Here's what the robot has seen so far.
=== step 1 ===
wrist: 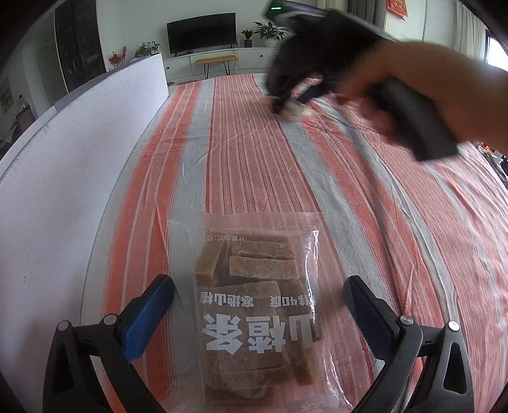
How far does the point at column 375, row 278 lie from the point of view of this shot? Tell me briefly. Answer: I'd estimate 10.7 cm.
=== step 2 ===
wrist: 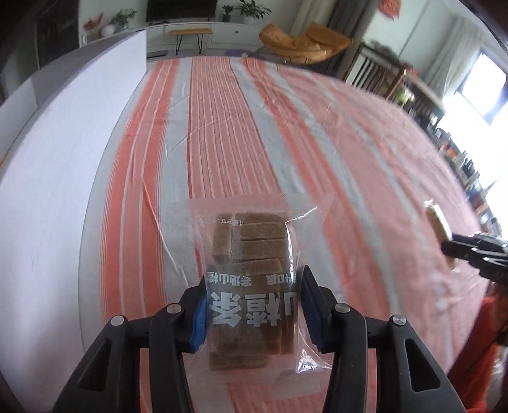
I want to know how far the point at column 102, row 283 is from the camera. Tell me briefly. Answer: Close to 10.7 cm.
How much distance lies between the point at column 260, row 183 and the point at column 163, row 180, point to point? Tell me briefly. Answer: My estimate is 8.9 cm.
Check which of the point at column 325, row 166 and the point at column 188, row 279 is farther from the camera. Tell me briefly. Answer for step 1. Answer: It's the point at column 325, row 166.
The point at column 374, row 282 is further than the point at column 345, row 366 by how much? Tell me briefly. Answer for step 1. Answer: by 3.1 cm
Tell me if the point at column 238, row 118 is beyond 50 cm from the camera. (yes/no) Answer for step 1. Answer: No.
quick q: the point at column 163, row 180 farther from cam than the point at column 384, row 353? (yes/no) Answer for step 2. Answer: Yes.
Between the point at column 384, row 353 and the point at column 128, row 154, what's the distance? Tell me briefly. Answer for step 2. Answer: Straight line: 24.7 cm.
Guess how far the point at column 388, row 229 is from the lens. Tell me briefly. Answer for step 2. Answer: The camera is 19.5 cm from the point at column 388, row 229.
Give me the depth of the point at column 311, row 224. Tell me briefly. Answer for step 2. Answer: Roughly 17.0 cm.
